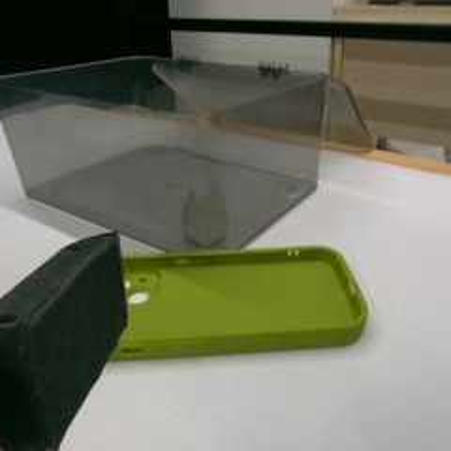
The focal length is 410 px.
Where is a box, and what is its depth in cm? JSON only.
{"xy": [156, 149], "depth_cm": 23.9}
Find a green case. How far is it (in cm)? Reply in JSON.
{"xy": [241, 303], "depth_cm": 23.3}
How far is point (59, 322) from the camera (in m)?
0.068
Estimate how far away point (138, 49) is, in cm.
128.0
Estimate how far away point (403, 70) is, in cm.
135.3
